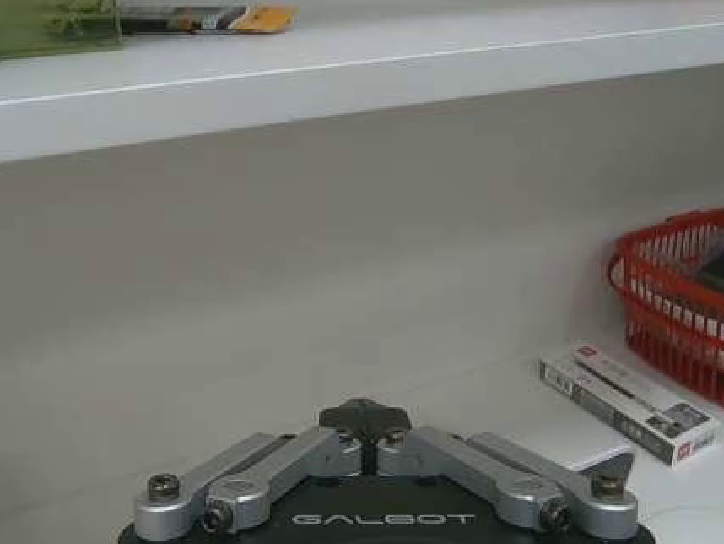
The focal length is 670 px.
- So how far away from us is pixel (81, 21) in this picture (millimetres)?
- That's 287 millimetres.
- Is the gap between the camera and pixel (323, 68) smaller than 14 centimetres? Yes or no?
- No.
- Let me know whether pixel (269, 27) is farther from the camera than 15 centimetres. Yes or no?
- Yes.
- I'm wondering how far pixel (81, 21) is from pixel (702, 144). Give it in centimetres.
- Estimated: 62.3 centimetres.
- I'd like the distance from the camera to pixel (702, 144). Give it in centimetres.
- I'd estimate 69.3 centimetres.
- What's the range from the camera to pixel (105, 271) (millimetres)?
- Approximately 464 millimetres.
